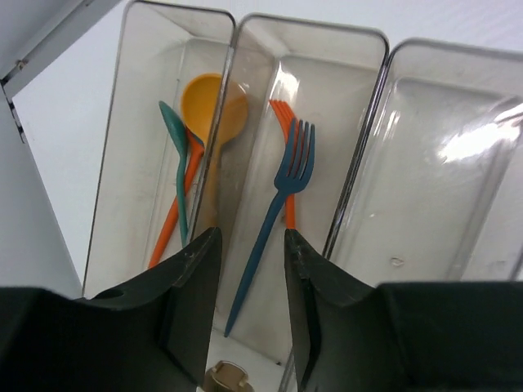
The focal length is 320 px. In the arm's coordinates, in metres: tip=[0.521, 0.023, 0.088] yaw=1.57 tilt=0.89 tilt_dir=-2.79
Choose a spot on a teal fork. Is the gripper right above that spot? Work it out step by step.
Teal fork: at (295, 171)
Where the gripper would land: (301, 216)
Offset right in the picture ≈ 0.000 m
Offset up in the picture ≈ 0.031 m
Picture right, in the arm's axes = (cos(yaw), sin(yaw)) = (cos(1.57), sin(1.57)) = (0.001, 1.000)
Picture up, in the arm's axes = (-sin(yaw), cos(yaw)) = (-1.000, 0.001)
Move = offset right × picture right + offset up × picture up = 0.000 × (0.001, 1.000) + 0.031 × (-1.000, 0.001) = (-0.031, 0.000) m
Target = tip + move = (0.521, 0.023) + (-0.031, 0.000) = (0.490, 0.023) m
Length of the move = √((-0.031)² + 0.000²) = 0.031 m
Lined up (within 0.02 m)? 0.031 ≥ 0.02, so no
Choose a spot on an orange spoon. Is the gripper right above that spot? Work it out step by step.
Orange spoon: at (197, 149)
Where the gripper would land: (301, 216)
Offset right in the picture ≈ -0.074 m
Offset up in the picture ≈ 0.049 m
Picture right, in the arm's axes = (cos(yaw), sin(yaw)) = (cos(1.57), sin(1.57)) = (0.001, 1.000)
Picture up, in the arm's axes = (-sin(yaw), cos(yaw)) = (-1.000, 0.001)
Move = offset right × picture right + offset up × picture up = -0.074 × (0.001, 1.000) + 0.049 × (-1.000, 0.001) = (-0.049, -0.074) m
Target = tip + move = (0.521, 0.023) + (-0.049, -0.074) = (0.472, -0.051) m
Length of the move = √((-0.049)² + (-0.074)²) = 0.089 m
Lined up (within 0.02 m)? 0.089 ≥ 0.02, so no
